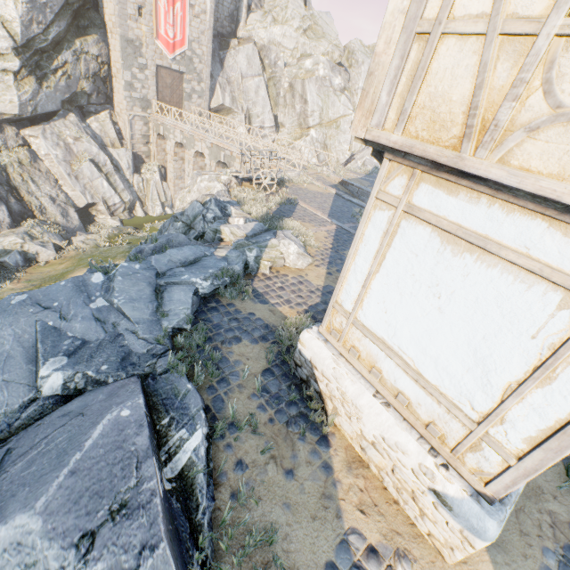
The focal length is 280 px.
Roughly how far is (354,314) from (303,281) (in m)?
3.96

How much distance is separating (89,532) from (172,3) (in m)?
34.8

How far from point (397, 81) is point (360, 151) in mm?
35233

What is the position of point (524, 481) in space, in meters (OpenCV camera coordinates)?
(2.40, 1.97, 2.86)

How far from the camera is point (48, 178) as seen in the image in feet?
72.6

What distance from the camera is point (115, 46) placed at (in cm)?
2356

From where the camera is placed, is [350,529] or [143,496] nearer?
[143,496]

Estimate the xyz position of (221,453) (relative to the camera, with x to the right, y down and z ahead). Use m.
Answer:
(-0.88, 2.34, 3.95)

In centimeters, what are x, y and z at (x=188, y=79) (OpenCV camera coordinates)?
(-963, -2045, 2839)

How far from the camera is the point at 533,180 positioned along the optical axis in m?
2.25

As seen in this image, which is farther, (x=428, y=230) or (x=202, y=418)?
(x=202, y=418)

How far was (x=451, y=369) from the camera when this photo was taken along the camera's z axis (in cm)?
328

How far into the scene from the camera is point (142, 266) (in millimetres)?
6562

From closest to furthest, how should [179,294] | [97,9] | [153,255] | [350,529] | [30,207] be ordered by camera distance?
[350,529]
[179,294]
[153,255]
[30,207]
[97,9]

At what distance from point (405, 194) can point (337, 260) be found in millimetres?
6492

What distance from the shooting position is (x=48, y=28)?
64.5 feet

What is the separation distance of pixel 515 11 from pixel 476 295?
2343mm

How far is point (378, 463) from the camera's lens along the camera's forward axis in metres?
4.07

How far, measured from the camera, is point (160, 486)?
2.84 meters

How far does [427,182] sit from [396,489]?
3995 mm

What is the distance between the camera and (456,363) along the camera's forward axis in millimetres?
3227

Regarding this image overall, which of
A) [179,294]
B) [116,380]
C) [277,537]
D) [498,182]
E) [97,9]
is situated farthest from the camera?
[97,9]

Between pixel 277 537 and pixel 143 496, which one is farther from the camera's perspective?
pixel 277 537
